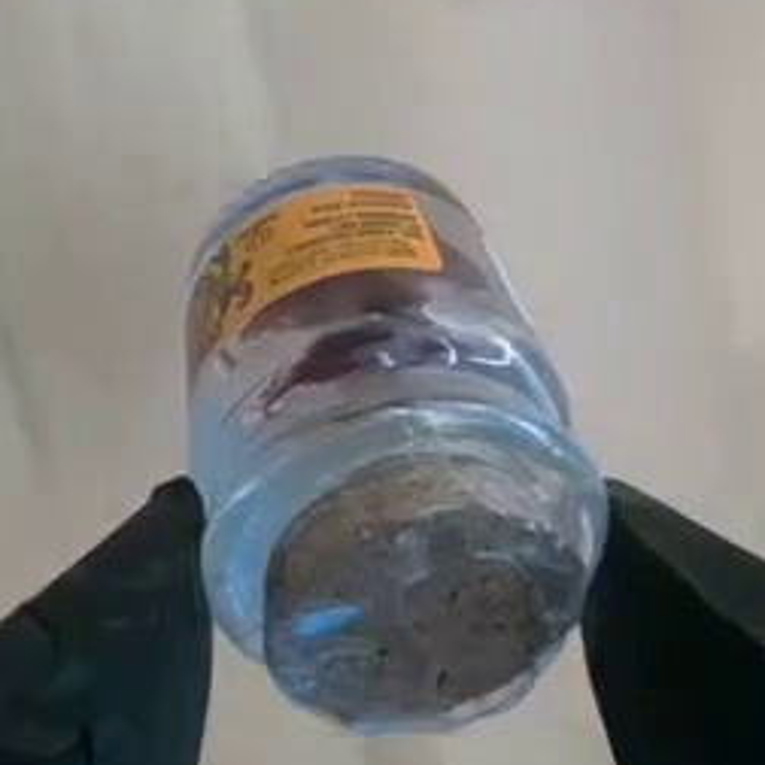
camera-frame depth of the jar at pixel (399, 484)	8.3 cm
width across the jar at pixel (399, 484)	3.7 cm
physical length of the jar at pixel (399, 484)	6.3 cm
